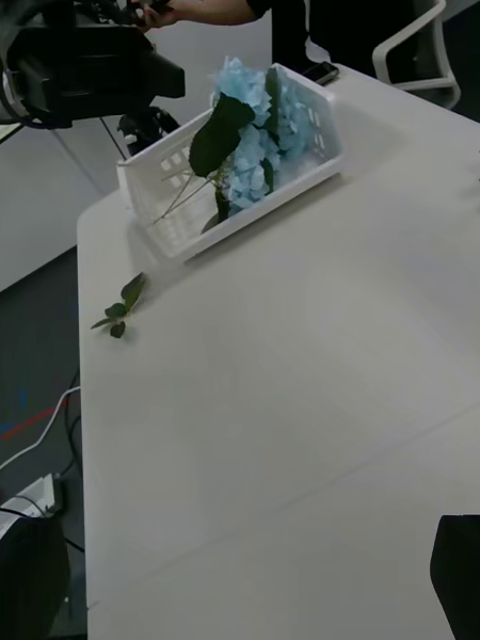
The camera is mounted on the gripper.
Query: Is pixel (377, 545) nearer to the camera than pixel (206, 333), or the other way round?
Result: Pixel (377, 545), by the look of it.
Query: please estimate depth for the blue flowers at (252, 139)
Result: Around 680 mm.
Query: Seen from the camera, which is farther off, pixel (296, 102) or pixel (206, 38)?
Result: Looks like pixel (206, 38).
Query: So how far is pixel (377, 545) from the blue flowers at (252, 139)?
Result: Around 594 mm.
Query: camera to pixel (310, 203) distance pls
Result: That's 684 mm.
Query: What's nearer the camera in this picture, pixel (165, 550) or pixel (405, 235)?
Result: It looks like pixel (165, 550) is nearer.
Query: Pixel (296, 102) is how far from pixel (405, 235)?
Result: Around 321 mm, point to point.
